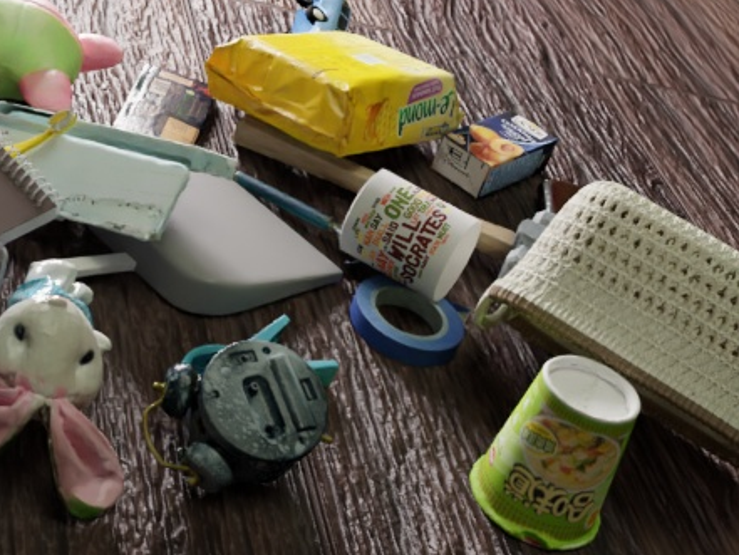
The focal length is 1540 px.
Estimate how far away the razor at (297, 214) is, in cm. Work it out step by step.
Opposite edges: (240, 171), (371, 273)
Actual size parallel to the image plane ~ 14.1 cm
Apparent size = sqrt((371 - 240)**2 + (273 - 171)**2) = 166 px
Depth = focal length * actual size / apparent size = 1540 * 14.1 / 166 = 130.8 cm
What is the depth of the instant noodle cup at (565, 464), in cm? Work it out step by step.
Opposite edges: (586, 357), (521, 541)
Actual size parallel to the image plane ~ 13.5 cm
Apparent size = sqrt((586 - 521)**2 + (541 - 357)**2) = 195 px
Depth = focal length * actual size / apparent size = 1540 * 13.5 / 195 = 106.6 cm
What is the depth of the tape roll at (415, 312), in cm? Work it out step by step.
Opposite edges: (350, 302), (460, 344)
Actual size parallel to the image plane ~ 9.4 cm
Apparent size = sqrt((460 - 350)**2 + (344 - 302)**2) = 118 px
Depth = focal length * actual size / apparent size = 1540 * 9.4 / 118 = 122.7 cm
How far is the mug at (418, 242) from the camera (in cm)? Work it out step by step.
Opposite edges: (351, 203), (467, 265)
Actual size parallel to the image plane ~ 10.7 cm
Apparent size = sqrt((467 - 351)**2 + (265 - 203)**2) = 132 px
Depth = focal length * actual size / apparent size = 1540 * 10.7 / 132 = 124.8 cm
